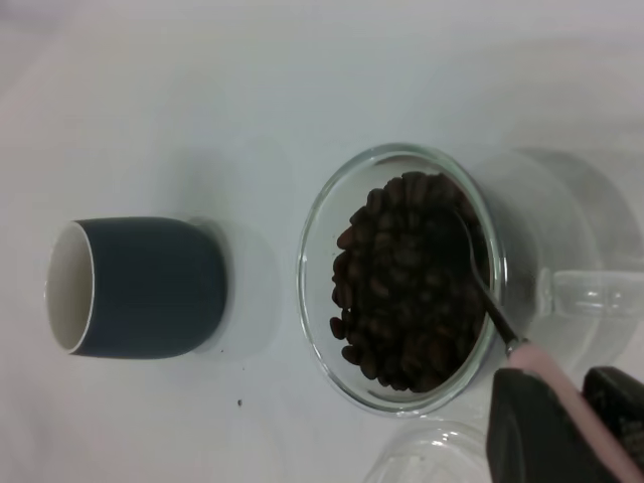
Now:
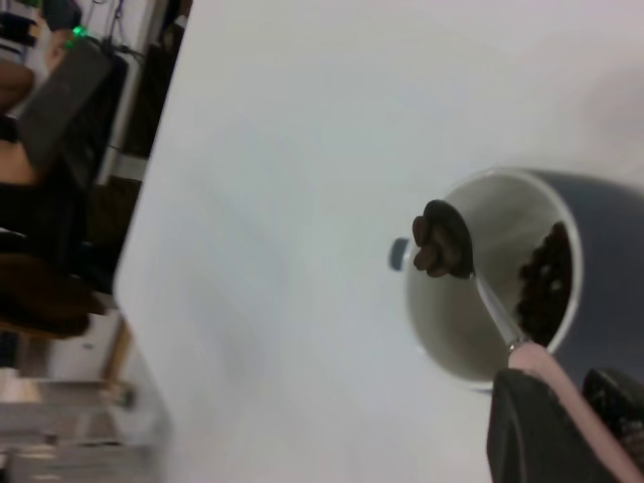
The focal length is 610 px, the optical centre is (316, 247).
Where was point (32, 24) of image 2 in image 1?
out of view
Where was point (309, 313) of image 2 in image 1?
[73, 368]
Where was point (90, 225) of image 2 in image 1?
out of view
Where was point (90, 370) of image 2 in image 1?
out of view
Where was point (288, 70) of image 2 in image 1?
[40, 191]
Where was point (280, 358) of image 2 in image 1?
[62, 412]
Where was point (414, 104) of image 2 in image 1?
[104, 195]
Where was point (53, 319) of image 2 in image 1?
out of view
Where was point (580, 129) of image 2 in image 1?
[171, 190]
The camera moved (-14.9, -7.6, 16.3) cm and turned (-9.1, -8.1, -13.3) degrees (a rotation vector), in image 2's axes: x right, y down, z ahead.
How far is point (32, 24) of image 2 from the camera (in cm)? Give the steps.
Match in image 1: out of view, so can't triangulate
Estimated depth ≈ 249.3 cm
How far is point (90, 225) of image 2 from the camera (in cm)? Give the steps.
Match in image 1: out of view, so can't triangulate
Estimated depth ≈ 180.4 cm
